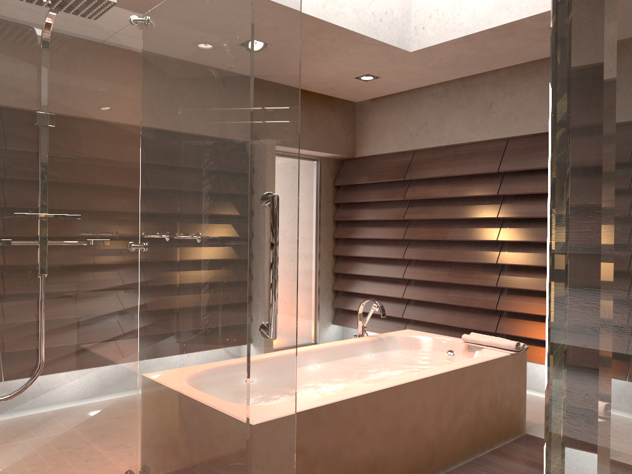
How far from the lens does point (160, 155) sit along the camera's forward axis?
1.47 metres

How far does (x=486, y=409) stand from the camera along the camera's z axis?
299cm

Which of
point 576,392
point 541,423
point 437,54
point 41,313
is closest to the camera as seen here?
point 576,392

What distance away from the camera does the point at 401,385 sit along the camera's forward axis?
98.3 inches

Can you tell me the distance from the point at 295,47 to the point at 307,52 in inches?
100

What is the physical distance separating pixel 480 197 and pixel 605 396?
4.76 m

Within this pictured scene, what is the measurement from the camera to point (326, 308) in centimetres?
593

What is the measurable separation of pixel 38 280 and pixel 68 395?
0.31 metres

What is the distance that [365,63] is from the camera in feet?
13.8

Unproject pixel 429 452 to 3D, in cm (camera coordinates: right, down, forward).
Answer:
(55, 104, 265)

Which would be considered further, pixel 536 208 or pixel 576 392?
pixel 536 208

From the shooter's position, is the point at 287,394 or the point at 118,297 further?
the point at 287,394

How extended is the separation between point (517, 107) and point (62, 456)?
13.6ft

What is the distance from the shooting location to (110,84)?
4.69 ft

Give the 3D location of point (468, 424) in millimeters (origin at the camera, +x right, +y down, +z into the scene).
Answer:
(802, 986, 2872)

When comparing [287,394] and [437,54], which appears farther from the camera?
[437,54]

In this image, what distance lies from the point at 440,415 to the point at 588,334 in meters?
2.71

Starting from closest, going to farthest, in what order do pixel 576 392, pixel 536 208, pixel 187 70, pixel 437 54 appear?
pixel 576 392 < pixel 187 70 < pixel 437 54 < pixel 536 208

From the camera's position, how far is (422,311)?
512 centimetres

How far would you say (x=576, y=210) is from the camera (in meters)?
0.18

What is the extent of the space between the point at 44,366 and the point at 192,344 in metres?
0.37

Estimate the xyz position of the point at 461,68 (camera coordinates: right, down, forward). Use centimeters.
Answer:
(115, -133, 433)

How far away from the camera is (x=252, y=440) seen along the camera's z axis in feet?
5.08
